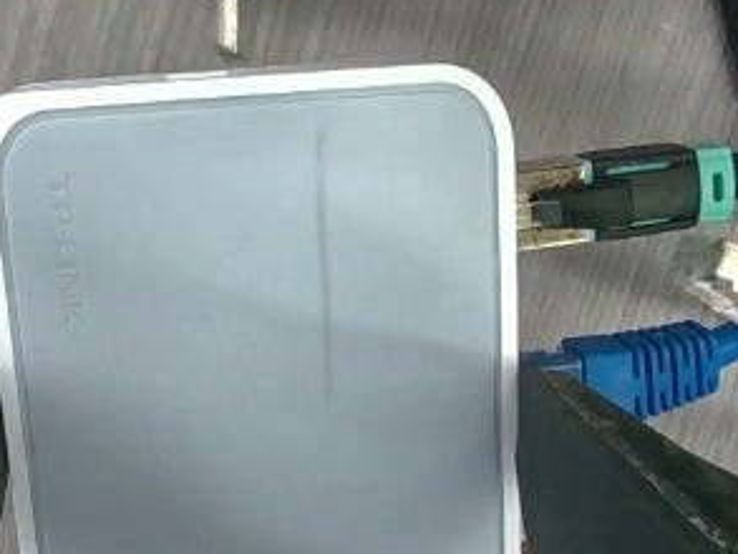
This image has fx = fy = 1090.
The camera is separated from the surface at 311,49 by twenty-four centimetres.
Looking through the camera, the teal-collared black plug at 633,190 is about fifteen centimetres away.
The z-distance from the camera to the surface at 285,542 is fifteen centimetres.
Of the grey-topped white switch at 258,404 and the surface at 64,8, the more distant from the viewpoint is the surface at 64,8.
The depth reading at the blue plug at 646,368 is sixteen centimetres.
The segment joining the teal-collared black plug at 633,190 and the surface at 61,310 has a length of eight centimetres.
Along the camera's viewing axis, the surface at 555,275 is twenty-four centimetres out.
